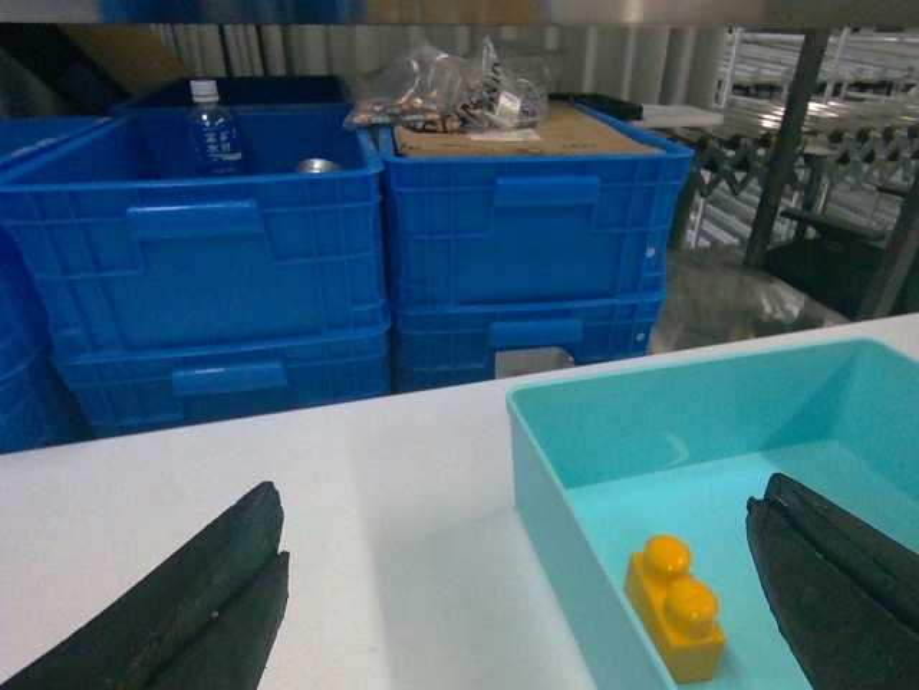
**Question:** How far is the yellow brick at (677, 604) from my fingertips?
(1) 24.3 cm (2) 14.9 cm
**Answer:** 1

